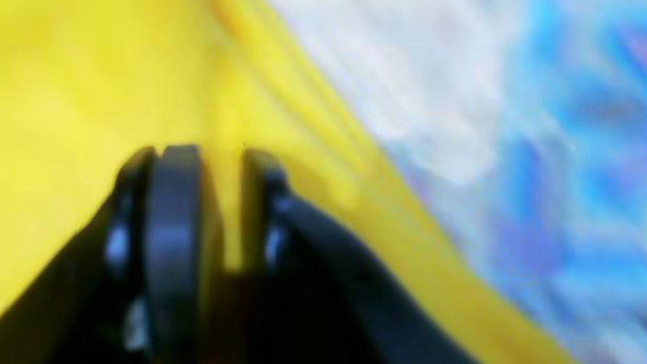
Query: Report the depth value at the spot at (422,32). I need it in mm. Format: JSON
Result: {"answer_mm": 156}
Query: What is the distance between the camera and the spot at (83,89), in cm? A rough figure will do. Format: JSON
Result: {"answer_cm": 14}
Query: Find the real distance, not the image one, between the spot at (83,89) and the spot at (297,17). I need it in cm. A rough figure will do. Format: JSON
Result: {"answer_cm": 6}
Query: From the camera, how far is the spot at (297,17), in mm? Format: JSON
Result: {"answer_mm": 155}
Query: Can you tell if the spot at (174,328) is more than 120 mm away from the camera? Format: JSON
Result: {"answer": false}
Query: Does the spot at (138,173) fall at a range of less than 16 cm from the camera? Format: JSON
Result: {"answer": true}
